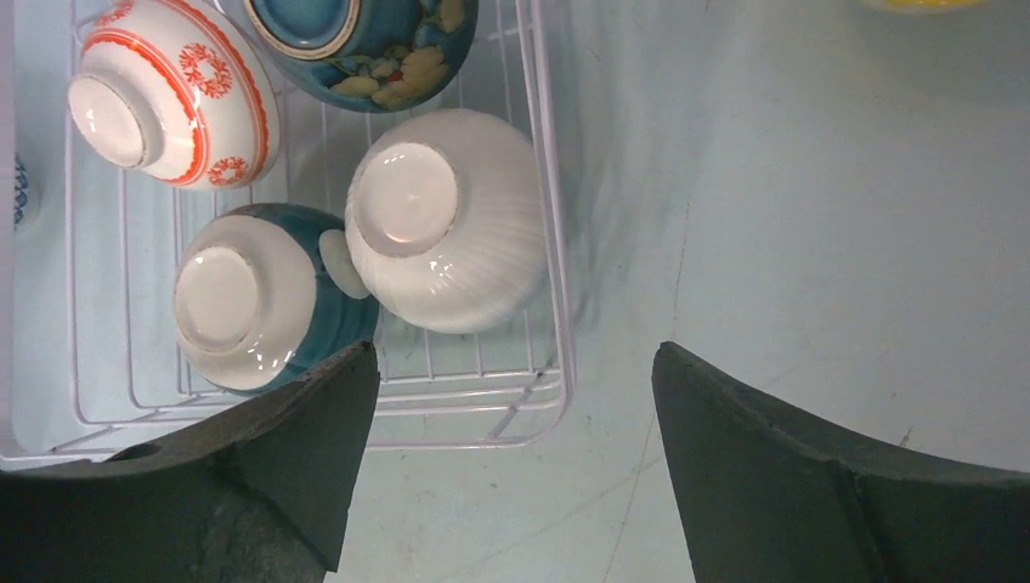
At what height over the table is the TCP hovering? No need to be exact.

roughly 6 inches

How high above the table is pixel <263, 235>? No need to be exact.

roughly 3 inches

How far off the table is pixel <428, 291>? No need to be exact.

roughly 3 inches

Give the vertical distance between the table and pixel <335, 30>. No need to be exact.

roughly 4 inches

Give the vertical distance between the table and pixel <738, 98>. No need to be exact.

roughly 0 inches

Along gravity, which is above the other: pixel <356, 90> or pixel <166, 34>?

pixel <166, 34>

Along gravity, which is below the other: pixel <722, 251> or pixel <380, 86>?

pixel <722, 251>

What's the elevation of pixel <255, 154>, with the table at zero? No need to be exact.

roughly 2 inches

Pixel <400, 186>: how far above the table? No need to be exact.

roughly 4 inches

